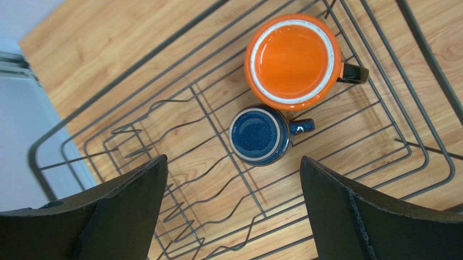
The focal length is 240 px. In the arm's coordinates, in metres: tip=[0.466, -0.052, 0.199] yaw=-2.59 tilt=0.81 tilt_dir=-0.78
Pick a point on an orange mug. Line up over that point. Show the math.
Orange mug: pixel (294, 67)
Going straight down, the gripper lands at: (253, 144)
Gap right in the image ≈ 0.036 m
Gap up in the image ≈ 0.070 m
Image right, in the arm's axes = (cos(yaw), sin(yaw)) = (cos(-2.59), sin(-2.59)) = (-0.852, -0.524)
Image up, in the arm's axes = (-sin(yaw), cos(yaw)) = (0.524, -0.852)
Move = gap right × image right + gap up × image up = 0.036 × (-0.852, -0.524) + 0.070 × (0.524, -0.852) = (0.006, -0.079) m
New position = tip + move = (0.466, -0.052) + (0.006, -0.079) = (0.472, -0.131) m
Length of the move = √(0.006² + (-0.079)²) = 0.079 m
Lined up to begin with (within 0.02 m)? 0.079 ≥ 0.02, so no
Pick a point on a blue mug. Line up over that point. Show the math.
Blue mug: pixel (262, 132)
Going straight down, the gripper lands at: (253, 144)
Gap right in the image ≈ 0.009 m
Gap up in the image ≈ 0.012 m
Image right, in the arm's axes = (cos(yaw), sin(yaw)) = (cos(-2.59), sin(-2.59)) = (-0.852, -0.524)
Image up, in the arm's axes = (-sin(yaw), cos(yaw)) = (0.524, -0.852)
Move = gap right × image right + gap up × image up = 0.009 × (-0.852, -0.524) + 0.012 × (0.524, -0.852) = (-0.001, -0.015) m
New position = tip + move = (0.466, -0.052) + (-0.001, -0.015) = (0.465, -0.067) m
Length of the move = √((-0.001)² + (-0.015)²) = 0.015 m
Lined up to begin with (within 0.02 m)? 0.015 < 0.02, so yes
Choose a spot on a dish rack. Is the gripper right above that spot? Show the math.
Dish rack: pixel (193, 235)
Going straight down, the gripper lands at: (253, 144)
Gap right in the image ≈ -0.110 m
Gap up in the image ≈ -0.167 m
Image right, in the arm's axes = (cos(yaw), sin(yaw)) = (cos(-2.59), sin(-2.59)) = (-0.852, -0.524)
Image up, in the arm's axes = (-sin(yaw), cos(yaw)) = (0.524, -0.852)
Move = gap right × image right + gap up × image up = -0.110 × (-0.852, -0.524) + (-0.167) × (0.524, -0.852) = (0.006, 0.200) m
New position = tip + move = (0.466, -0.052) + (0.006, 0.200) = (0.472, 0.148) m
Length of the move = √(0.006² + 0.200²) = 0.200 m
Lined up (within 0.02 m)? 0.200 ≥ 0.02, so no
